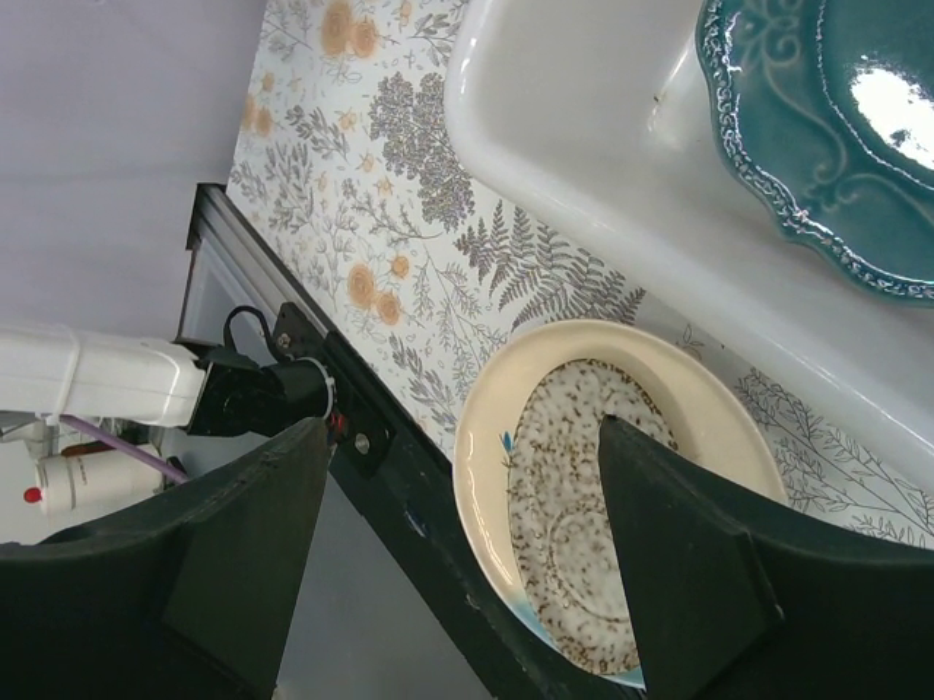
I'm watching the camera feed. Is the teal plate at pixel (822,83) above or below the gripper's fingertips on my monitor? above
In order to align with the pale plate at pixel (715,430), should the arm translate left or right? right
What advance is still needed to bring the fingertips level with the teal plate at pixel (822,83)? 122 mm
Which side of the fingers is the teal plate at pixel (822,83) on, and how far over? 126 mm right
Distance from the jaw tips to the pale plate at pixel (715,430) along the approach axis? 67 mm
